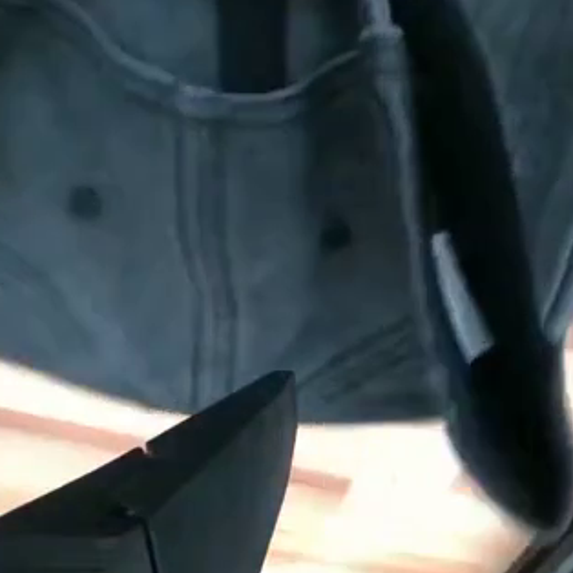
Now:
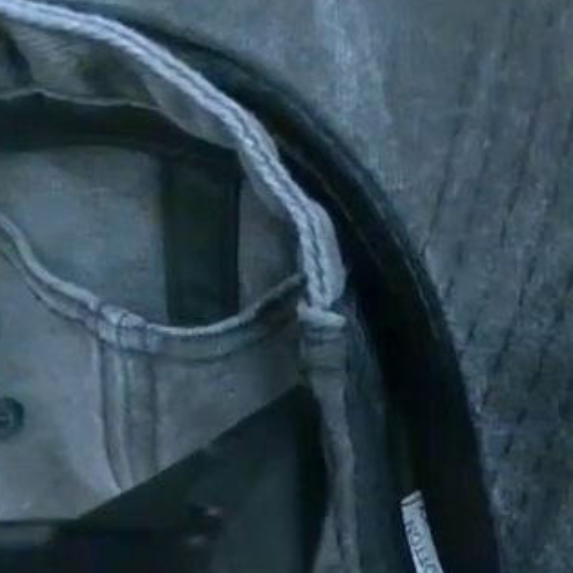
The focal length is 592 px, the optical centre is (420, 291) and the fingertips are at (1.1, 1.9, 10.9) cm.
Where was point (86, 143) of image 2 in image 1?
out of view
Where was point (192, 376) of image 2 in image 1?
[257, 143]
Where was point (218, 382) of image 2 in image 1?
[278, 148]
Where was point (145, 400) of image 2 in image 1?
[215, 170]
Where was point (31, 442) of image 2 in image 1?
[105, 227]
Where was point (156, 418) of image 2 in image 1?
[224, 187]
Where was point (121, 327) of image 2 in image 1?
[196, 99]
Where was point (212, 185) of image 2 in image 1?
out of view
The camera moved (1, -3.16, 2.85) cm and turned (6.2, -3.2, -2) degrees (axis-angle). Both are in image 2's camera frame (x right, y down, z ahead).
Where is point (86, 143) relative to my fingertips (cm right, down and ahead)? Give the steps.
Match in image 1: out of view, so can't triangulate
Depth by eye ≈ 9.3 cm
Right of the camera = (x − centre x) × depth / focal length = (86 − 420) × 9.3 / 592 = -5.2 cm
Down from the camera = (y − centre y) × depth / focal length = (143 − 291) × 9.3 / 592 = -2.3 cm
Offset = (right, down, depth) − fingertips = (-5.2, -2.3, 9.3) − (1.1, 1.9, 10.9) = (-6.3, -4.2, -1.6) cm
Between the fingers? no
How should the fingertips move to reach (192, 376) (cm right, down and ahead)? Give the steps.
Match in image 1: (257, 143)
Lens distortion: small
With the camera's turn undone = (257, 143) rotated by (-6.2, 3.2, 2) degrees = (299, 206)
Parallax in y = 206 − 376 = -170 px
Pixels from centre = 206 − 291 = -85 px
Depth = (focal length × move down − pixels from centre × move ahead) / parallax = (592 × (-3.16) − (-85) × 2.85) / (-170) = (-1870.72 − (-242.25)) / (-170) = -1628.47 / (-170) = 9.6 cm
Right of the camera = (x − centre x) × depth / focal length = (192 − 420) × 9.6 / 592 = -3.7 cm
Down from the camera = (y − centre y) × depth / focal length = (376 − 291) × 9.6 / 592 = 1.4 cm
Offset = (right, down, depth) − fingertips = (-3.7, 1.4, 9.6) − (1.1, 1.9, 10.9) = (-4.8, -0.5, -1.3) cm
Between the fingers? maybe
